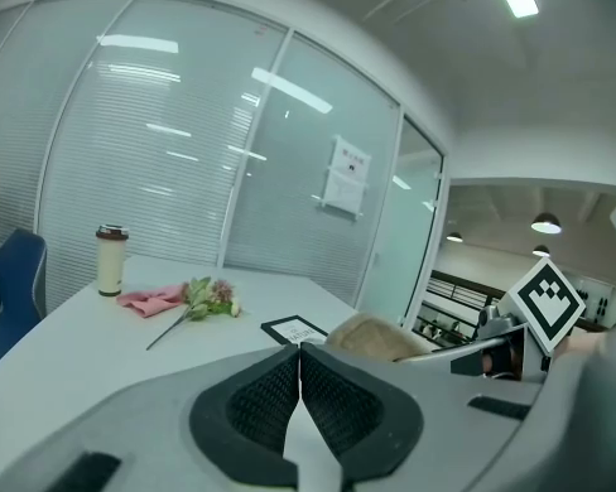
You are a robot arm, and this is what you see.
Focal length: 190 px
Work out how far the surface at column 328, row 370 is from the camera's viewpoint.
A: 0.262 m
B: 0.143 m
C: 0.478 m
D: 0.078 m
D

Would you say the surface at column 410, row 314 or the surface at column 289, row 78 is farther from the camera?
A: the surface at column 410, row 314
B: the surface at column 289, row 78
A

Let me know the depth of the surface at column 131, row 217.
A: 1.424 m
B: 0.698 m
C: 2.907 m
B

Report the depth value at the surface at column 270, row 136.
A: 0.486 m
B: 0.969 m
B

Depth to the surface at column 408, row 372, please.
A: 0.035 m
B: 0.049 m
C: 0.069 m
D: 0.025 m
C

